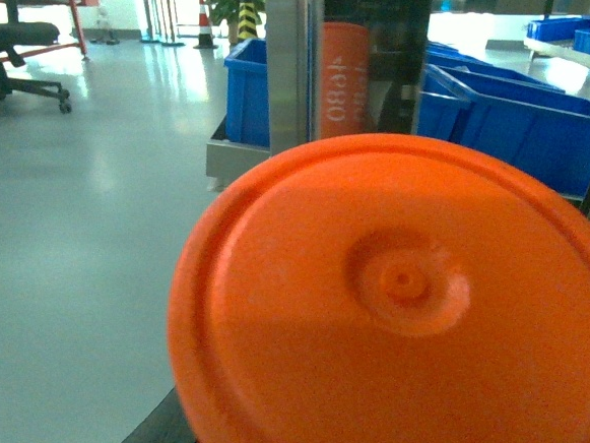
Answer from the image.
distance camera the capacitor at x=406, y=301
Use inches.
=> 3 inches
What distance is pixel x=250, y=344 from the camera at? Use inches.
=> 3 inches
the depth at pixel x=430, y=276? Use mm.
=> 75 millimetres
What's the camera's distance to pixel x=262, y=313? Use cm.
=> 7 centimetres
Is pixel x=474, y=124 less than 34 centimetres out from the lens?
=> no
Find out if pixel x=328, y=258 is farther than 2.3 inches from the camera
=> yes
